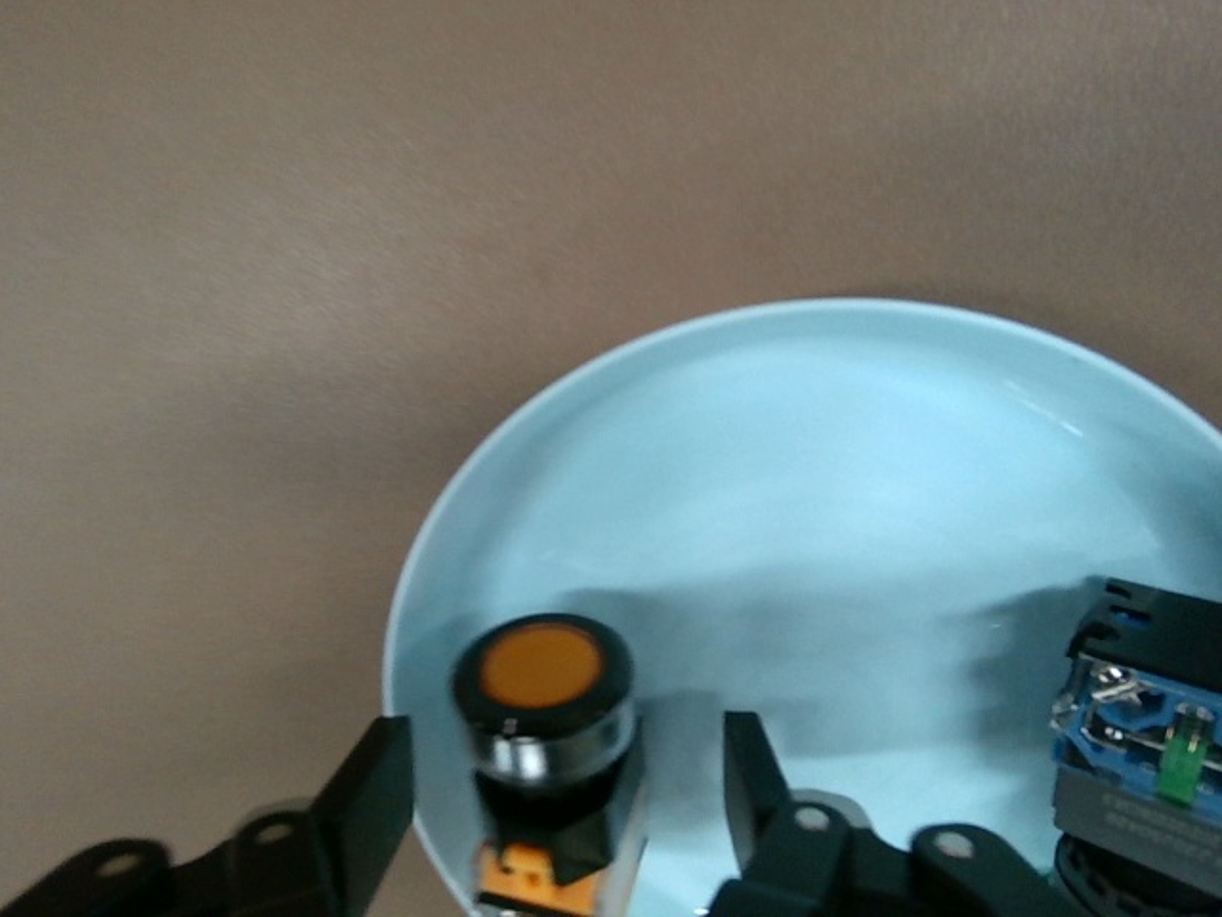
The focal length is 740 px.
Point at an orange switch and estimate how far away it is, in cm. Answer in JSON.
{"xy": [543, 736], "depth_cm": 13.2}
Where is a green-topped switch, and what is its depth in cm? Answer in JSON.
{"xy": [1144, 736], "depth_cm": 12.1}
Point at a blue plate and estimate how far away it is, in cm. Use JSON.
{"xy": [862, 440], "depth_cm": 14.4}
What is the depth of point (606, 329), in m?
0.15
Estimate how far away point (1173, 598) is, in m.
0.13
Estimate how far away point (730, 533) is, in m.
0.16
